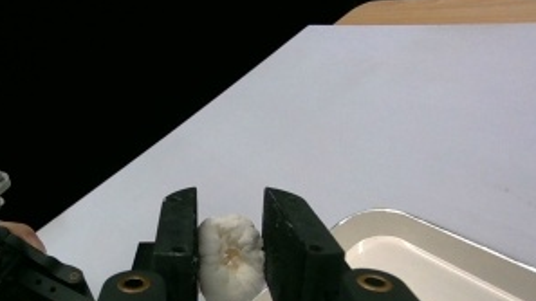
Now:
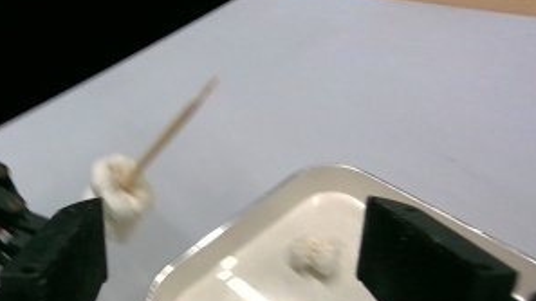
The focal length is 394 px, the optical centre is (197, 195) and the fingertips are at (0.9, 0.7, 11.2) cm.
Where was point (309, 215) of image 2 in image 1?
[358, 262]
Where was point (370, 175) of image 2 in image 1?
[413, 217]
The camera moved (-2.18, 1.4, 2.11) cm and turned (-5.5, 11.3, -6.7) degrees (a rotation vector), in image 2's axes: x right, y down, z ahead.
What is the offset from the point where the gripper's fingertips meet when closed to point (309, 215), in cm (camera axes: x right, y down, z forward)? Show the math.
In image 1: (358, 262)
Lens distortion: small
Without the rotation = (358, 262) rotated by (5.5, -11.3, 6.7) degrees = (266, 234)
Shift in x = 266 - 309 = -43 px
Pixels from centre = 266 - 197 = 69 px
Depth = (focal length * move right - pixels from centre * move ahead) / shift = (394 * (-2.18) - 69 * 2.11) / (-43) = (-858.92 - 145.59) / (-43) = -1004.51 / (-43) = 23.4 cm
Right of the camera = (x - centre x) * depth / focal length = (309 - 197) * 23.4 / 394 = 6.7 cm
Down from the camera = (y - centre y) * depth / focal length = (215 - 195) * 23.4 / 394 = 1.2 cm
Offset = (right, down, depth) - fingertips = (6.7, 1.2, 23.4) - (0.9, 0.7, 11.2) = (5.8, 0.5, 12.2) cm
If I closed now, would that point be between the fingertips? no
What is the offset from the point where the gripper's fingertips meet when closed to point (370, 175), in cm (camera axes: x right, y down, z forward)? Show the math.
In image 1: (413, 217)
Lens distortion: small
Without the rotation = (413, 217) rotated by (5.5, -11.3, 6.7) degrees = (319, 198)
Shift in x = 319 - 370 = -51 px
Pixels from centre = 319 - 197 = 122 px
Depth = (focal length * move right - pixels from centre * move ahead) / shift = (394 * (-2.18) - 122 * 2.11) / (-51) = (-858.92 - 257.42) / (-51) = -1116.34 / (-51) = 21.9 cm
Right of the camera = (x - centre x) * depth / focal length = (370 - 197) * 21.9 / 394 = 9.6 cm
Down from the camera = (y - centre y) * depth / focal length = (175 - 195) * 21.9 / 394 = -1.1 cm
Offset = (right, down, depth) - fingertips = (9.6, -1.1, 21.9) - (0.9, 0.7, 11.2) = (8.7, -1.8, 10.7) cm
If I closed now, would that point be between the fingertips? no
